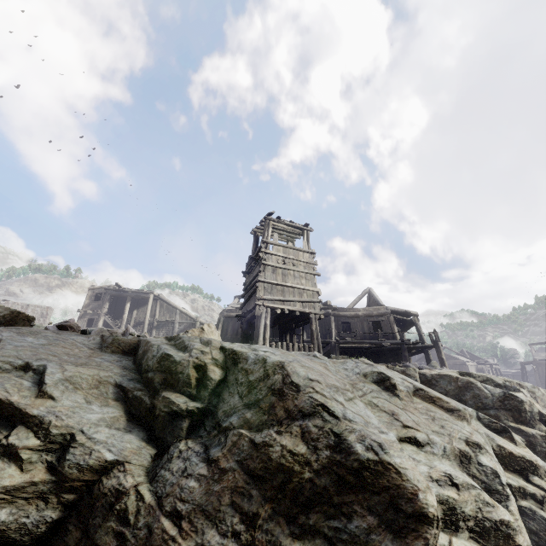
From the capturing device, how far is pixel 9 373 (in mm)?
4480

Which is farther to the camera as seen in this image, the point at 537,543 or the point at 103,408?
the point at 537,543

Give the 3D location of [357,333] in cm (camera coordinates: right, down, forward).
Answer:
(617, 437, 1984)

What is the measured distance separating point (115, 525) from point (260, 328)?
32.8ft

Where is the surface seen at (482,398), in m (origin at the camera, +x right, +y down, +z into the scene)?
(6.62, 3.98, 8.63)

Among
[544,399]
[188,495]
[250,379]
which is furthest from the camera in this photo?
[544,399]

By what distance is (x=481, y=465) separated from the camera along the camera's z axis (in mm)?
4938

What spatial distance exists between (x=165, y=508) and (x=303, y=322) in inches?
528

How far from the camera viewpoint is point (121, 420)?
14.8ft

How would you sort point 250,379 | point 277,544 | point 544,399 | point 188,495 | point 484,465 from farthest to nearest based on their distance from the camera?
1. point 544,399
2. point 484,465
3. point 250,379
4. point 188,495
5. point 277,544

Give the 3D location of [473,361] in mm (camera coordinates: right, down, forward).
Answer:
(36435, 16081, 49719)

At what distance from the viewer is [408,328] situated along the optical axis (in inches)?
921

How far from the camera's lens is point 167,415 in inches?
176

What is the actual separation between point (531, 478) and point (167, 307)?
31713 millimetres

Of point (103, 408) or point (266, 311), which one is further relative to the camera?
point (266, 311)

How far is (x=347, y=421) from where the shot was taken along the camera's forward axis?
367 cm

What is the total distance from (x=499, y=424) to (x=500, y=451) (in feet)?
3.30

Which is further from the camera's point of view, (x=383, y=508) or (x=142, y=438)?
(x=142, y=438)

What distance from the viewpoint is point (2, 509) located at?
336 cm

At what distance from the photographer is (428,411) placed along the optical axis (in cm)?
593

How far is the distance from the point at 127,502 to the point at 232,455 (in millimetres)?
1442

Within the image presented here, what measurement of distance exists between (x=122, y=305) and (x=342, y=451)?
3371 centimetres

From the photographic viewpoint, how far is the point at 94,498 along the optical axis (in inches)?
144
